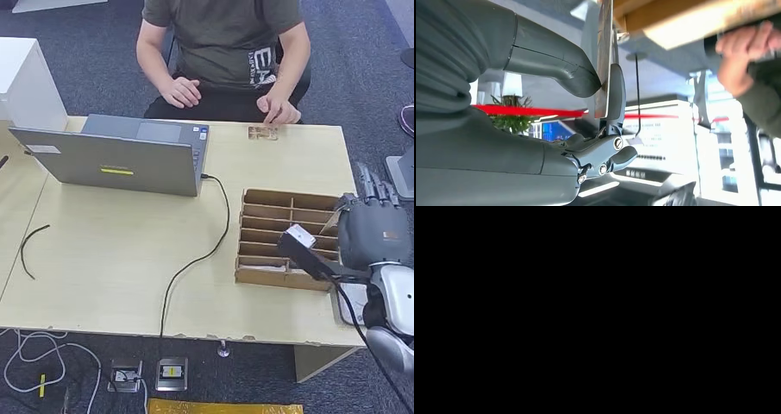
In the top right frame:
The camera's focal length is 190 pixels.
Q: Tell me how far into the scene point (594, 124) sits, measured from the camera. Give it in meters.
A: 1.242 meters
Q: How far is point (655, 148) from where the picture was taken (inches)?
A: 173.9 inches
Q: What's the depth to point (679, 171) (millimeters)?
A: 4126 millimeters
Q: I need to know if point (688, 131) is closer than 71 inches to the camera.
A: nope
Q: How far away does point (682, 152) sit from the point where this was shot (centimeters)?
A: 415.8 centimeters
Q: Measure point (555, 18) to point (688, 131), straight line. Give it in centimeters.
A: 377.6 centimeters
